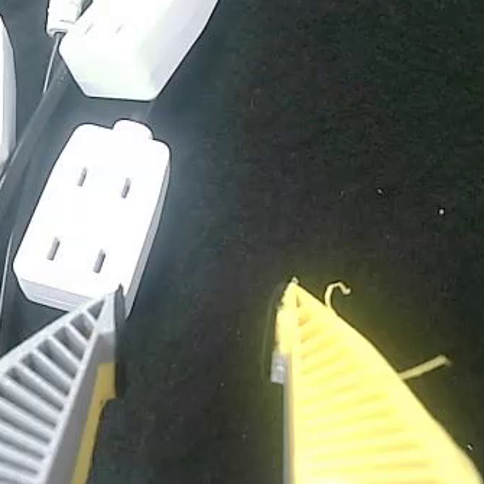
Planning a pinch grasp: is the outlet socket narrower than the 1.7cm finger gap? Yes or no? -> No
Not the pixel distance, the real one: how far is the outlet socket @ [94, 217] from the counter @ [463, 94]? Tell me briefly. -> Around 13.2cm.
